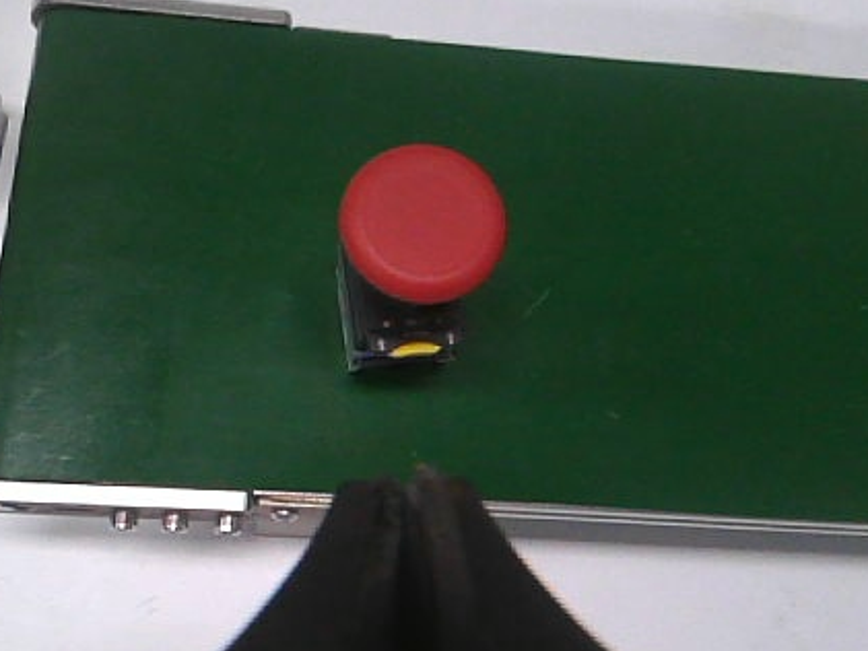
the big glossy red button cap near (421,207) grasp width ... 40 millimeters.
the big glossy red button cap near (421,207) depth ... 243 millimeters.
